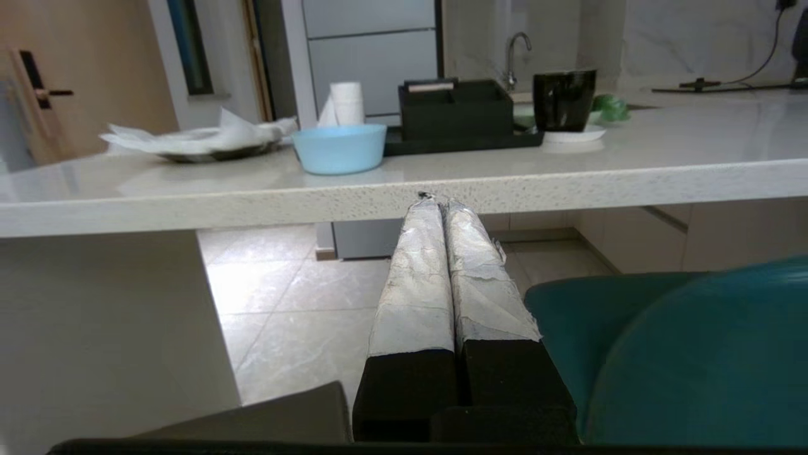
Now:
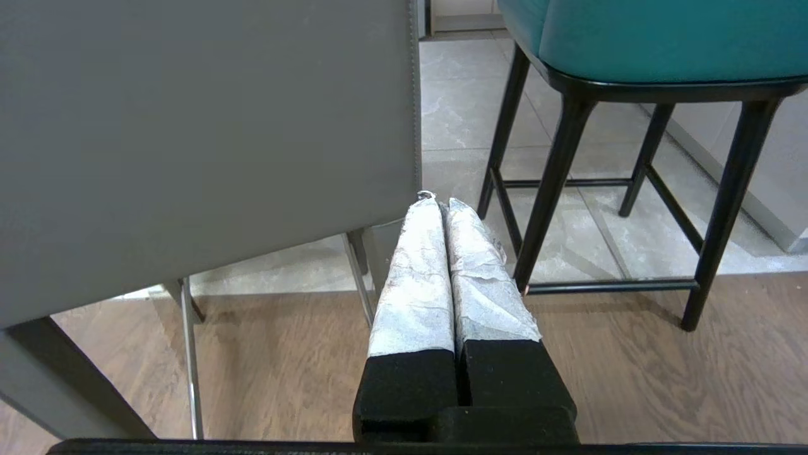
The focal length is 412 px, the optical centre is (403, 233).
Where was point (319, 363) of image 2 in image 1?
out of view
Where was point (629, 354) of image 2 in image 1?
out of view
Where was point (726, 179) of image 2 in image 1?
out of view
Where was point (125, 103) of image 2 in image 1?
out of view
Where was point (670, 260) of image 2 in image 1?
out of view
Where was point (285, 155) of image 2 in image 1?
out of view
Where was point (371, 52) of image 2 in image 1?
out of view
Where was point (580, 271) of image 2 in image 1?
out of view
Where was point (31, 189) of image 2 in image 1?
out of view
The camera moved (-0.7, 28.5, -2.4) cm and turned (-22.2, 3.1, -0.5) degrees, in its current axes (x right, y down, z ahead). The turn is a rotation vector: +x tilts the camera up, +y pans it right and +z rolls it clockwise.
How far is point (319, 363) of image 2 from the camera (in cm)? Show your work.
Match in image 1: out of view, so can't triangulate
Depth ≈ 84.4 cm
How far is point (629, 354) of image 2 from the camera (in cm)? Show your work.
Match in image 1: out of view, so can't triangulate
Depth ≈ 82.5 cm
